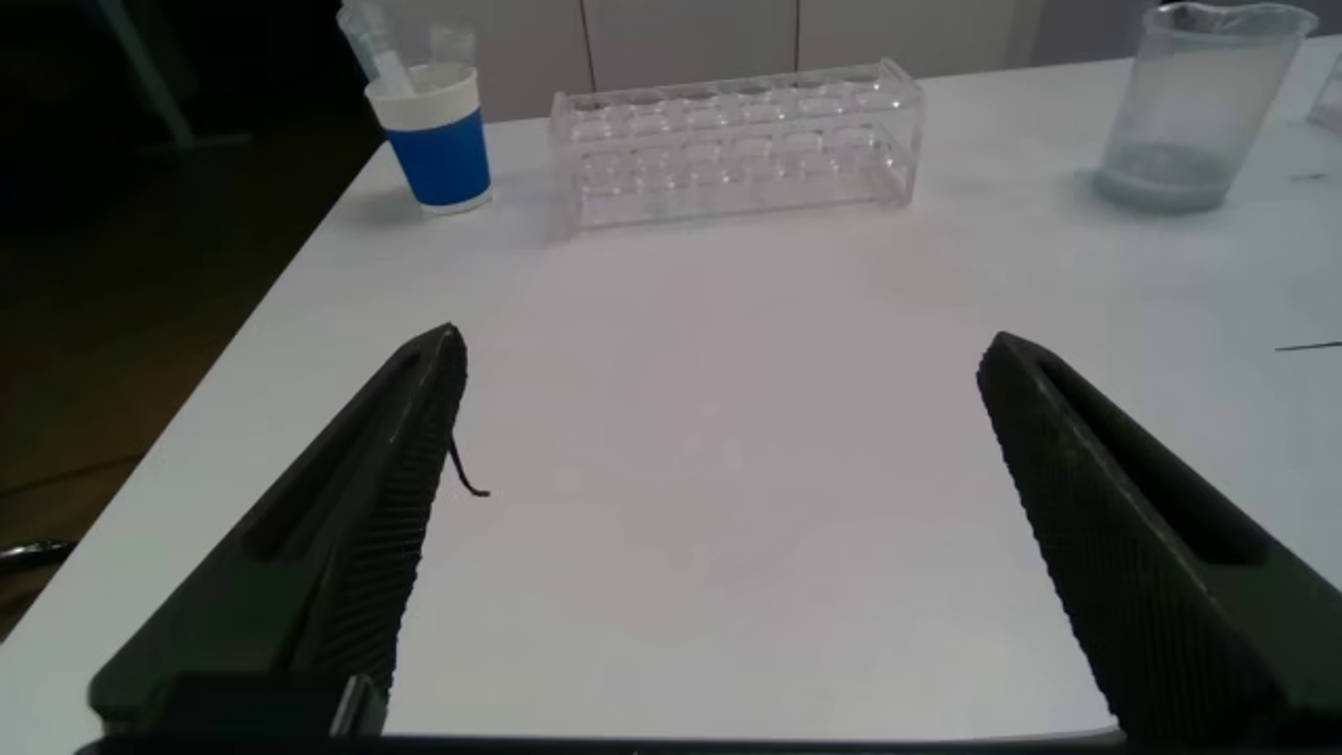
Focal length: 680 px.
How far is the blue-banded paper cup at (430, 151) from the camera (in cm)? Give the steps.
Real size ≈ 9.9 cm
Endpoints: (418, 68), (439, 212)
Apparent size = √((439 - 418)² + (212 - 68)²) = 146 px
Distance = focal length × real size / apparent size = 680 × 9.9 / 146 = 46.1 cm
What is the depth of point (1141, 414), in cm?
29.9
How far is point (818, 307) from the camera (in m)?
0.380
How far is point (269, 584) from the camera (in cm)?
7.0
